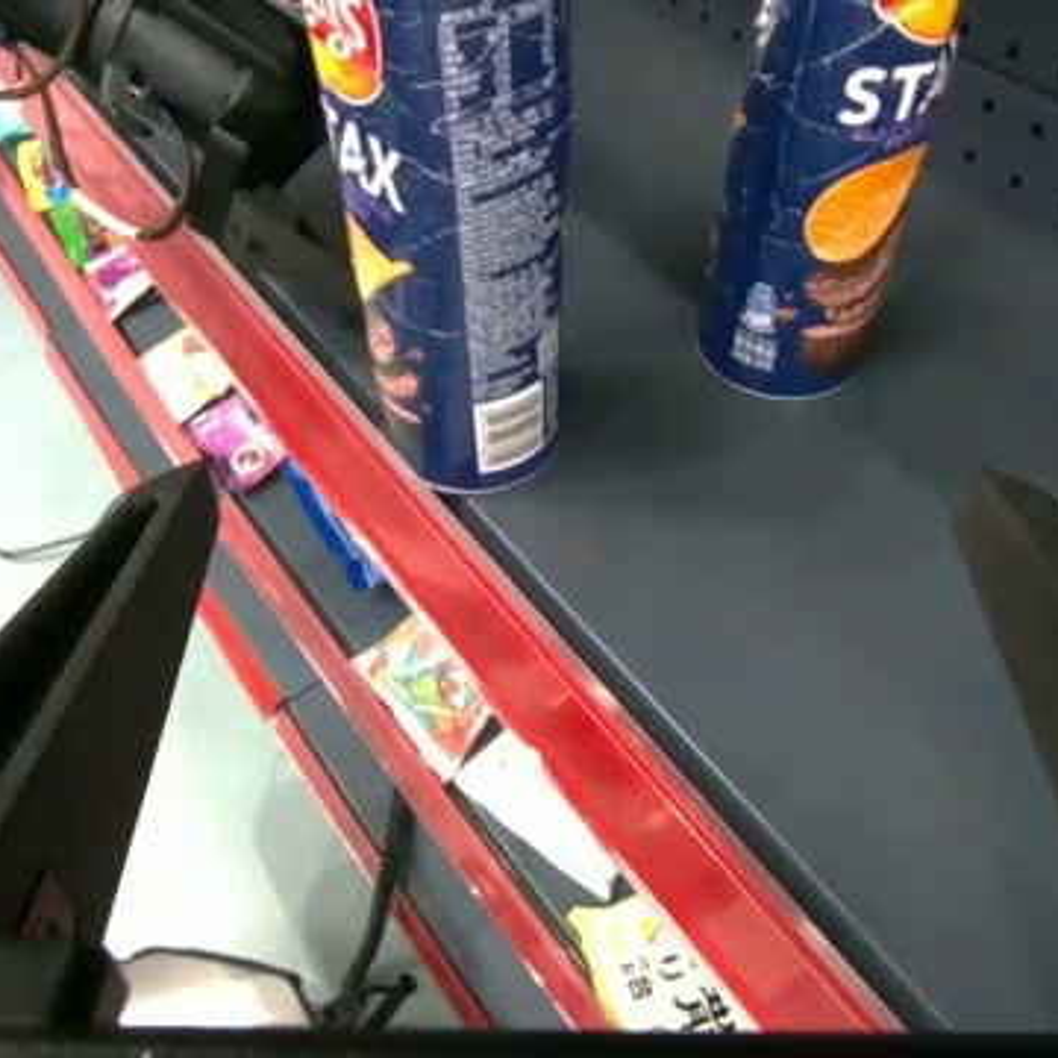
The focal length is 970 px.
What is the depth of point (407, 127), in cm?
21.6
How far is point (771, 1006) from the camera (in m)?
0.24
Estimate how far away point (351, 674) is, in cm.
74.6
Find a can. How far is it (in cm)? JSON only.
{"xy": [442, 72], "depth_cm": 20.5}
